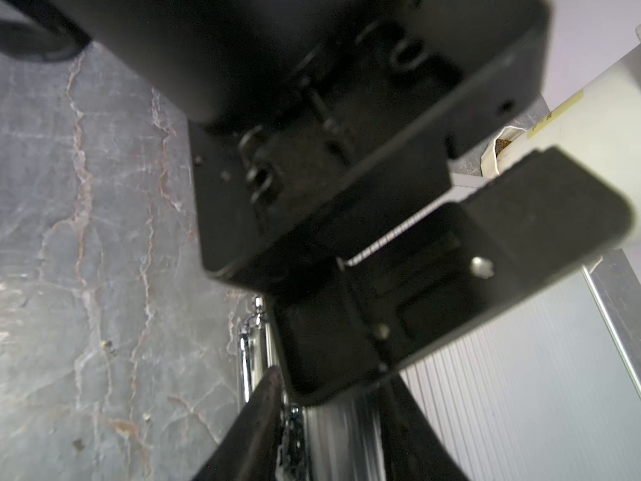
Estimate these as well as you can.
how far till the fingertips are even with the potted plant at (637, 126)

~14.2 centimetres

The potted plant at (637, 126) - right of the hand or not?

yes

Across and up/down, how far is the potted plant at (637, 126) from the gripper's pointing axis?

right 21.6 centimetres, up 6.1 centimetres

